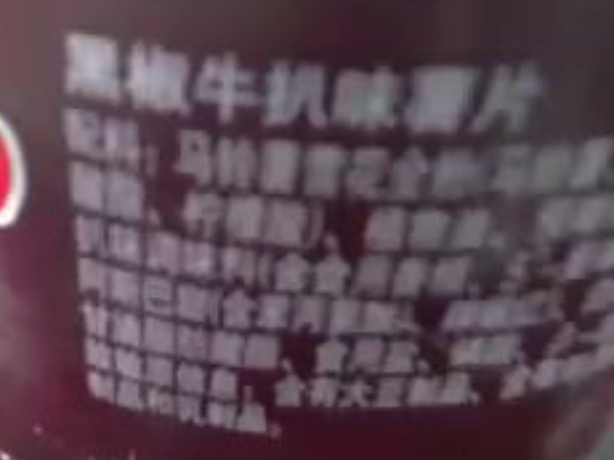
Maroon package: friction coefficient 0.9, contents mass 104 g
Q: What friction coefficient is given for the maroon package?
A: The friction coefficient given for the maroon package is 0.9.
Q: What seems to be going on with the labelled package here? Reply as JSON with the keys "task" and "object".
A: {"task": "viewing the label up close", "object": "dark maroon package with Chinese text"}
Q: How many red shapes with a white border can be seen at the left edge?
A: One
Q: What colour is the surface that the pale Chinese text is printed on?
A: Dark maroon
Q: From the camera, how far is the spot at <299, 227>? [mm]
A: 43 mm.
